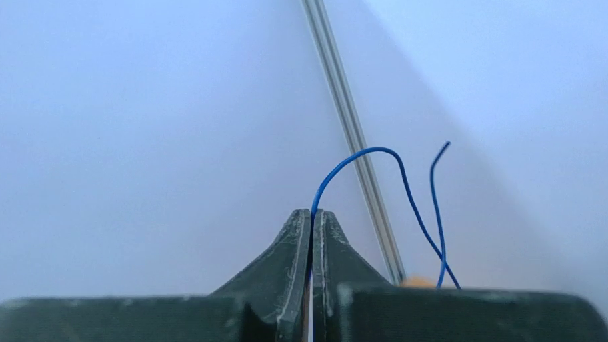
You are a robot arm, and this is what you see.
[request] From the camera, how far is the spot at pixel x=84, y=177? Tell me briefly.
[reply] That's 0.744 metres.
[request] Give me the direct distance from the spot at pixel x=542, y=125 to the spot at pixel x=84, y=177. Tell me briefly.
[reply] Roughly 0.755 metres.
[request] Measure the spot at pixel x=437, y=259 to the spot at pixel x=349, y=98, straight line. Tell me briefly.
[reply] It comes to 0.431 metres.
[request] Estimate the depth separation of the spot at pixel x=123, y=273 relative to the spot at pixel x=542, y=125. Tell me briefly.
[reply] 0.137 metres.
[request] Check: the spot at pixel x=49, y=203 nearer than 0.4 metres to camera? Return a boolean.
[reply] False
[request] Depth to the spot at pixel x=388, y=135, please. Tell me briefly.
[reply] It's roughly 0.941 metres from the lens.
